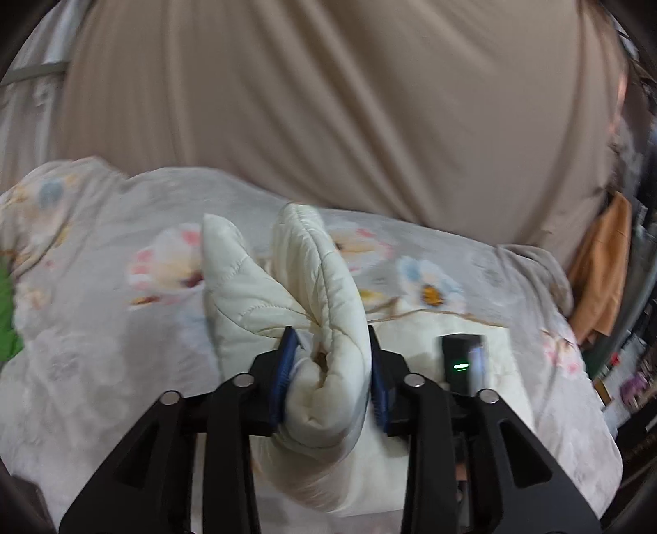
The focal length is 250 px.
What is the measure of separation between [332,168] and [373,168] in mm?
87

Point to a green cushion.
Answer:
(6,312)

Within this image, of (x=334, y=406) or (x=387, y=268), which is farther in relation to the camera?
(x=387, y=268)

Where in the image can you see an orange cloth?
[600,263]

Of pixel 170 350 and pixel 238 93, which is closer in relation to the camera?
pixel 170 350

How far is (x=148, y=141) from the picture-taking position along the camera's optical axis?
431 millimetres

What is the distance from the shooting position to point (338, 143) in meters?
0.469

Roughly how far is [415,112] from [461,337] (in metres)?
0.436

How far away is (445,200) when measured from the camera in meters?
0.572

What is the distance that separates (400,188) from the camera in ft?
1.807

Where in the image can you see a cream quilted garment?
(246, 304)

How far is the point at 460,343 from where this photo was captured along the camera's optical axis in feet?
0.578

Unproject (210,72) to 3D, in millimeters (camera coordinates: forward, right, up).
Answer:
(349, -235, 396)

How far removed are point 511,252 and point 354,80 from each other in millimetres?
659

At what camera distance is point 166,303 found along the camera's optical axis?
0.328 m

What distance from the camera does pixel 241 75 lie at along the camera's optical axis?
0.363 metres

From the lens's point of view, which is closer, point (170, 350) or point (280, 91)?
point (170, 350)

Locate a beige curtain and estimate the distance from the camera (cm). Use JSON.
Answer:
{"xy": [329, 103], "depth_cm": 40.8}

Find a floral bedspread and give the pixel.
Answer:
(103,329)

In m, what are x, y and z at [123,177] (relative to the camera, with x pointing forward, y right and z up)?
(0.456, -0.521, 0.236)

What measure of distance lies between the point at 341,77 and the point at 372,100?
0.075m

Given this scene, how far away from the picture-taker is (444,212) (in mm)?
601
